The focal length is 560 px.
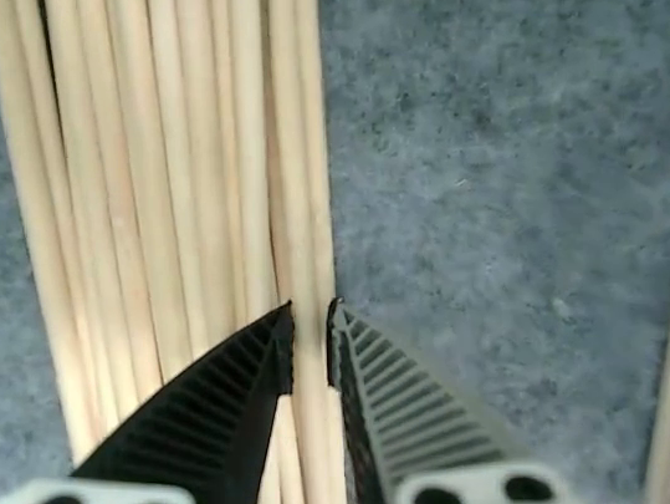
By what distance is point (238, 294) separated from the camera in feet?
0.413

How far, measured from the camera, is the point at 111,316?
0.411ft

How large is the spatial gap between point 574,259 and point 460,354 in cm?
3.3

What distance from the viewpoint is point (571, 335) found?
131mm

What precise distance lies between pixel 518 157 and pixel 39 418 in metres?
0.130

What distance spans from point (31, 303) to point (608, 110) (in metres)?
0.135

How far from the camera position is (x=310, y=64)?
0.112 meters

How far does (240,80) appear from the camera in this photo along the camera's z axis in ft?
0.361

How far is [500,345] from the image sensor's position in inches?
5.21

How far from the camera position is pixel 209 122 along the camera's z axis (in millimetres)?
113

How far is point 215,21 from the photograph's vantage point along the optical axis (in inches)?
4.28

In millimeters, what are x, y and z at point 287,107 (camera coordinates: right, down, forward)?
(-10, -29, 113)

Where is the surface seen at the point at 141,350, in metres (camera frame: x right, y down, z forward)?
(-0.044, 0.022, 0.128)

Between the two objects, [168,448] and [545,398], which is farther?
[545,398]

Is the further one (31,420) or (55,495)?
(31,420)

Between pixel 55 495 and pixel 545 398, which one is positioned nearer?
pixel 55 495

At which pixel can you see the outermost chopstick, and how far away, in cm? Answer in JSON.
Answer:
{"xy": [315, 225], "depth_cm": 12.2}

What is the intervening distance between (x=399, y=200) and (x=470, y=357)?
1.63 inches
